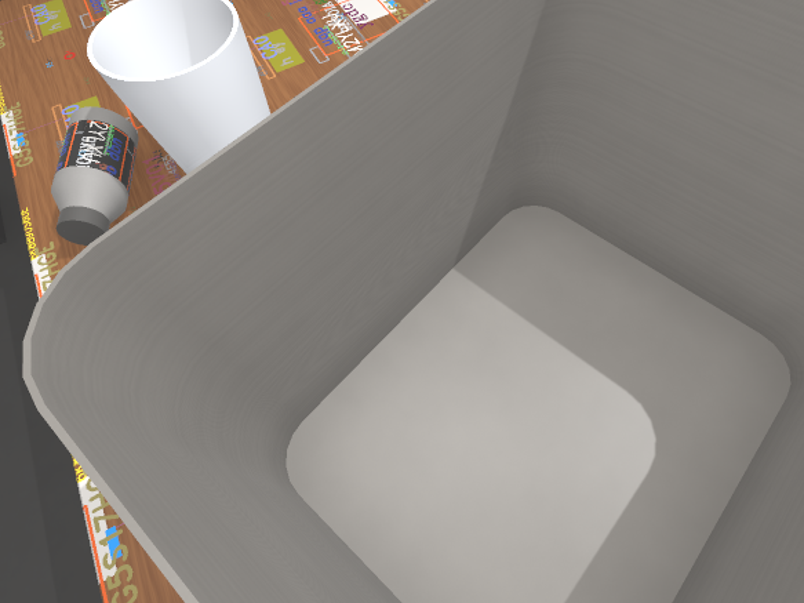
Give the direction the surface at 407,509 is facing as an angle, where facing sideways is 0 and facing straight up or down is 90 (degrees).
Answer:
90
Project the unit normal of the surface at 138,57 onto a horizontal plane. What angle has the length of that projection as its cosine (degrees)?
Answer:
4
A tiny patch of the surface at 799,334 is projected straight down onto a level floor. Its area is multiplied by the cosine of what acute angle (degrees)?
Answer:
90
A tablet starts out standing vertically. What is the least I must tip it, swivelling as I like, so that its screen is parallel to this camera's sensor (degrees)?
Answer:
61
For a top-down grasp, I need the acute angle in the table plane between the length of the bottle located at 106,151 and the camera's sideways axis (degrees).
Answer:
83
